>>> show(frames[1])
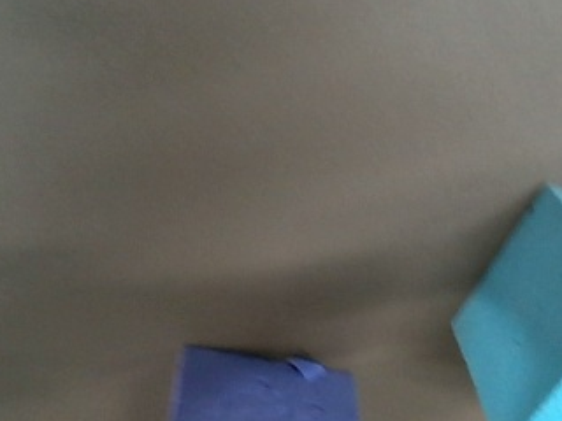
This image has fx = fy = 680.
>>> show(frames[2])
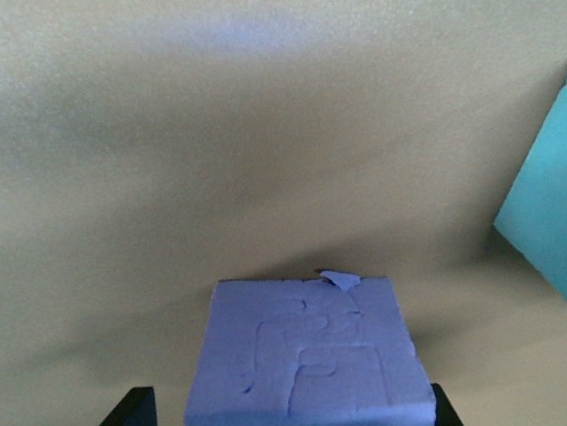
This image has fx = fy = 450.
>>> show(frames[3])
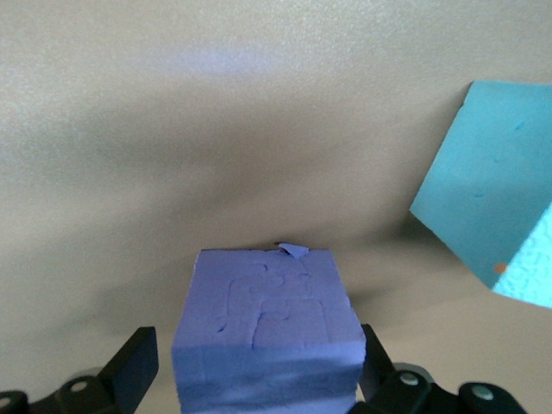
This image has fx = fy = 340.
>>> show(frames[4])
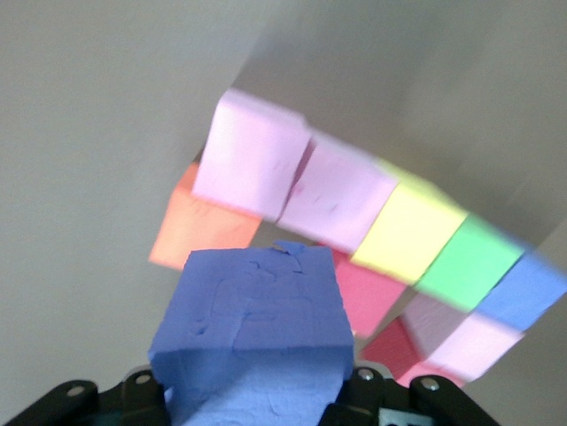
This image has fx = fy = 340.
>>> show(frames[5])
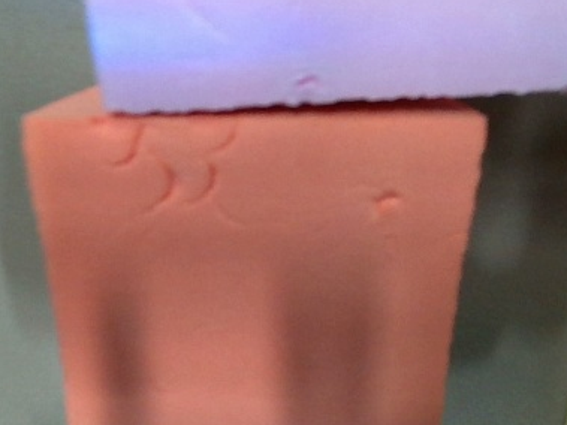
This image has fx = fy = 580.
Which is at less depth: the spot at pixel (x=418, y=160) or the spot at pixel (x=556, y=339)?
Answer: The spot at pixel (x=418, y=160) is nearer the lens.
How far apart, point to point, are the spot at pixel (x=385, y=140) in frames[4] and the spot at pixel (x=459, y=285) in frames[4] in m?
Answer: It comes to 0.126 m.
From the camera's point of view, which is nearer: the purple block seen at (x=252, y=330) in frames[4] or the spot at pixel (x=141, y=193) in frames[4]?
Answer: It's the purple block seen at (x=252, y=330) in frames[4].
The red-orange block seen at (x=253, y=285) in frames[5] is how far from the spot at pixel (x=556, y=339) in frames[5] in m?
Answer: About 0.109 m.
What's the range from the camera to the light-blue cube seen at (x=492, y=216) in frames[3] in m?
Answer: I'd say 0.097 m.
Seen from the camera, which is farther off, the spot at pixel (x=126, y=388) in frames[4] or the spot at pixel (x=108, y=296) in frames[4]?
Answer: I'd go with the spot at pixel (x=108, y=296) in frames[4].
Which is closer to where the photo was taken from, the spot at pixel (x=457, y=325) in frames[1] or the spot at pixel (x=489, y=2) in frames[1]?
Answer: The spot at pixel (x=489, y=2) in frames[1].
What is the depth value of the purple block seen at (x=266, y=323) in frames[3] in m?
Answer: About 0.109 m.
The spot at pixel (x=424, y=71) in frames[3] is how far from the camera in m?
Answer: Approximately 0.124 m.
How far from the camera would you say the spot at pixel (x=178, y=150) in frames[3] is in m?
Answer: Its depth is about 0.133 m.
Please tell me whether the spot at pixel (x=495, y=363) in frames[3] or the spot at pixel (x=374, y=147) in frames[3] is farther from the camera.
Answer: The spot at pixel (x=495, y=363) in frames[3] sits farther back.
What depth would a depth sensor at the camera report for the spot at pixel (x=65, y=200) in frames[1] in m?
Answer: 0.211 m, roughly.
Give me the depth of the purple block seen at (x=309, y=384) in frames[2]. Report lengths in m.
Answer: Depth: 0.110 m.
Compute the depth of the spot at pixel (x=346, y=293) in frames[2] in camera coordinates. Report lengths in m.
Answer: Maybe 0.143 m.
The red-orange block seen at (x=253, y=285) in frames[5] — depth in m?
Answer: The red-orange block seen at (x=253, y=285) in frames[5] sits about 0.084 m away.
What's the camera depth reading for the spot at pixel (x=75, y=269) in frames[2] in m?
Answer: Its depth is about 0.155 m.
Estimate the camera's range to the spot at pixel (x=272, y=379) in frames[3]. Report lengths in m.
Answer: Around 0.104 m.
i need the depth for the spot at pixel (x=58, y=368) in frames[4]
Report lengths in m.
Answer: Around 0.373 m.
